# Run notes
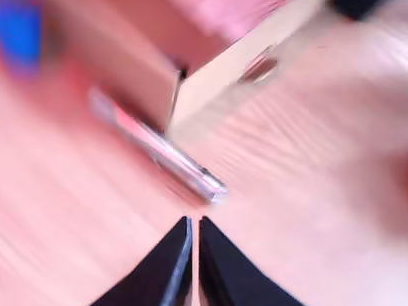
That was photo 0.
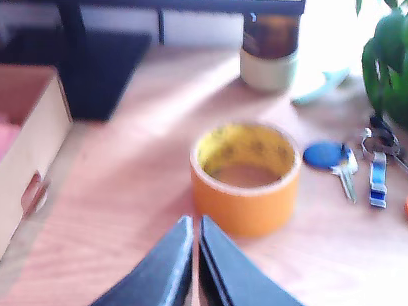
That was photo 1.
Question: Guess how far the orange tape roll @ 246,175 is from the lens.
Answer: 417 mm

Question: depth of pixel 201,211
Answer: 380 mm

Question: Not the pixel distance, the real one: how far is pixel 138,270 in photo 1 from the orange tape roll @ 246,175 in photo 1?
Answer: 324 mm

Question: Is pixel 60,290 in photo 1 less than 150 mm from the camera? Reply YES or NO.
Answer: NO

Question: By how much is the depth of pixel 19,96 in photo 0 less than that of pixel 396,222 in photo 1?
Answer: 50 mm

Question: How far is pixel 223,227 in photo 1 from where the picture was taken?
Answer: 368 mm

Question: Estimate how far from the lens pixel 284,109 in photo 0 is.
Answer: 359 mm

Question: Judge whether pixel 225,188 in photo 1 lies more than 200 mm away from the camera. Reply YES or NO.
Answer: YES

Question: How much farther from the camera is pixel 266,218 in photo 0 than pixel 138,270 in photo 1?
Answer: 211 mm

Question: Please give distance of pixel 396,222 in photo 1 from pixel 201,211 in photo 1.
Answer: 157 mm

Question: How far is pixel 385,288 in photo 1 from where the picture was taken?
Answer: 334 mm

